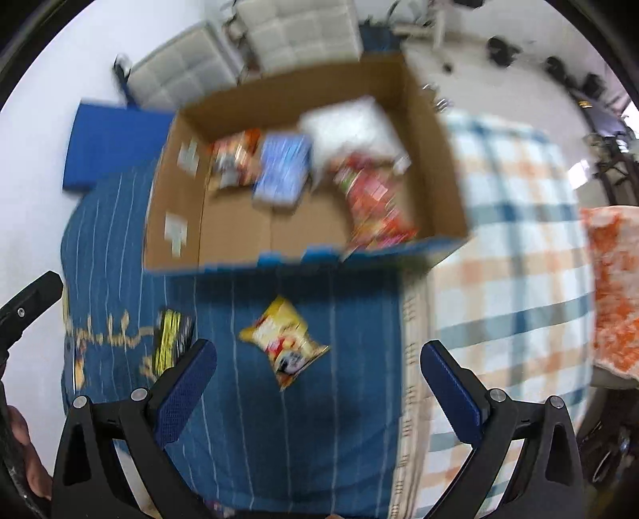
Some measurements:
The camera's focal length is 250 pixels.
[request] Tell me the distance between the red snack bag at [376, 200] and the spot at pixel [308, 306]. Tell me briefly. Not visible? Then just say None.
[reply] approx 14.7 centimetres
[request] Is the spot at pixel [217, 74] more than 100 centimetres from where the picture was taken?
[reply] No.
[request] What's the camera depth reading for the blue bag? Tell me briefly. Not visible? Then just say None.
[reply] Somewhere near 28.7 centimetres.
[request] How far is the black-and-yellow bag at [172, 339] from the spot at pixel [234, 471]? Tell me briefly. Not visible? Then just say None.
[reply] It's about 23.4 centimetres.
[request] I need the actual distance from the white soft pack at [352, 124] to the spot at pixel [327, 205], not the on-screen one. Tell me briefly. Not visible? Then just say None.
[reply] Looks like 10.9 centimetres.
